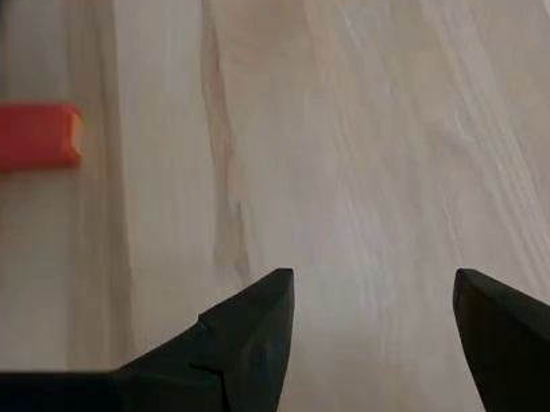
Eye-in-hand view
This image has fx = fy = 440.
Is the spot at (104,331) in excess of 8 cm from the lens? Yes.
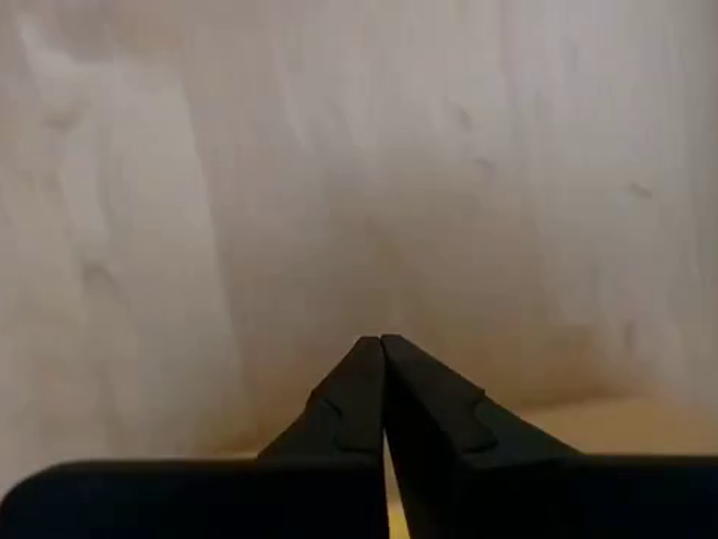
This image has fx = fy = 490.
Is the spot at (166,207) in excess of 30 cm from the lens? No.
